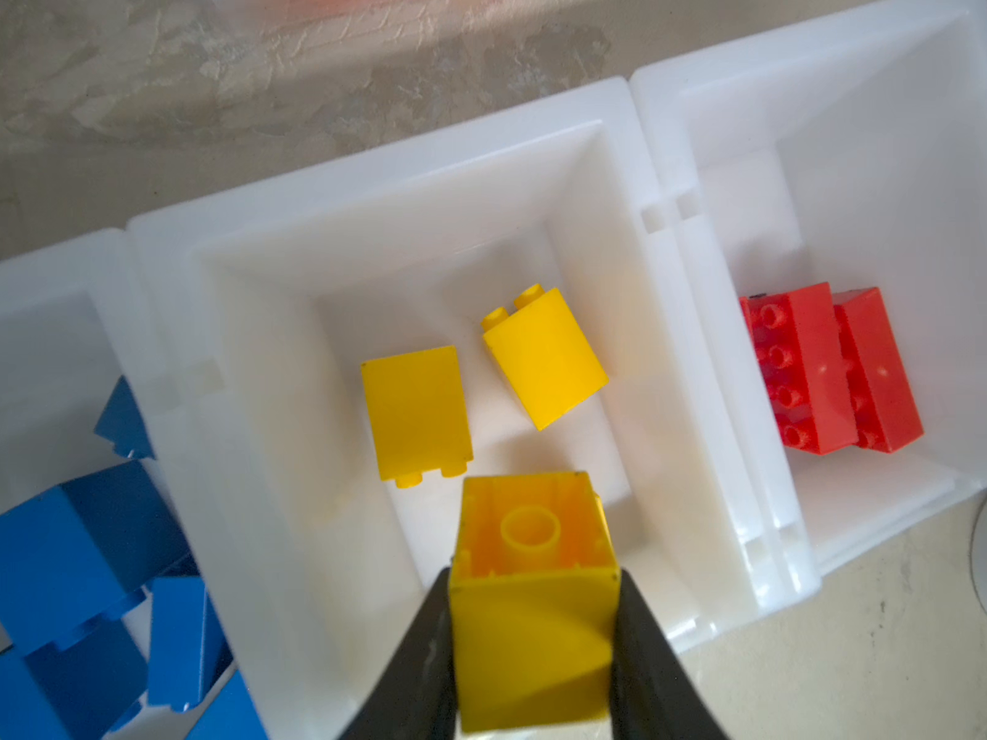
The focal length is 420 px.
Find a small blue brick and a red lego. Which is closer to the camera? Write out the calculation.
Small blue brick: pixel (52, 695), depth ~ 12.7 cm
Red lego: pixel (789, 319), depth ~ 16.9 cm
Comparison: 12.7 < 16.9
Answer: small blue brick
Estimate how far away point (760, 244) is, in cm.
19.9
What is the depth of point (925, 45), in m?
0.136
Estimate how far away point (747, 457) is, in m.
0.113
